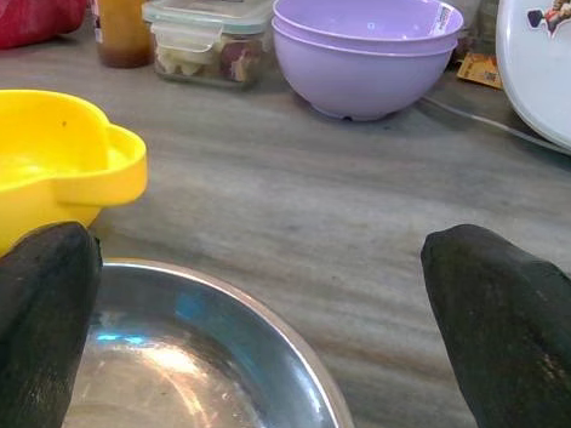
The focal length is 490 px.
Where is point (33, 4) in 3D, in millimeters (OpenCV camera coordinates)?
(-253, -211, 480)

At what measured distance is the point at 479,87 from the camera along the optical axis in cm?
44.2

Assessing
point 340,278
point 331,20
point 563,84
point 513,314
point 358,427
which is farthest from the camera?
point 331,20

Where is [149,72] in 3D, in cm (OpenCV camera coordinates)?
(-12.6, -13.1, 44.8)

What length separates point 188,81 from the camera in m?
0.429

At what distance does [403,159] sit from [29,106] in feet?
0.753

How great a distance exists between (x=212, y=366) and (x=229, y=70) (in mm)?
321

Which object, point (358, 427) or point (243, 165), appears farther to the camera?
point (243, 165)

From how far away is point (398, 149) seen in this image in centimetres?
34.4

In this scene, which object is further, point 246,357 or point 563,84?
point 563,84

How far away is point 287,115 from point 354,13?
11.7 cm

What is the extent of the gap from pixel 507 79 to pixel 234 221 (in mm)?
231

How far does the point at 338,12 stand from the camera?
0.424 m

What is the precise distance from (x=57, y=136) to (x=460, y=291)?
0.241 m

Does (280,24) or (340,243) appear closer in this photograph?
(340,243)

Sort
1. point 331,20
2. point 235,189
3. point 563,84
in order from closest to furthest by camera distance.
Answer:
point 235,189
point 563,84
point 331,20

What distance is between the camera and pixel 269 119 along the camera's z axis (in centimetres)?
37.3

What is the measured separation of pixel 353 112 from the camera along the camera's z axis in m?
0.388

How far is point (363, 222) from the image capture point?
0.269 metres

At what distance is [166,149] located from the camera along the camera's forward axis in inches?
12.79

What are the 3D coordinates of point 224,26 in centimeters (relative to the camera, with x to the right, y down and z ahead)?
(-5.1, -15.7, 41.0)

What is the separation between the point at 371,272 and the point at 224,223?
3.12 inches

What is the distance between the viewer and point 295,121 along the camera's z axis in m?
0.370
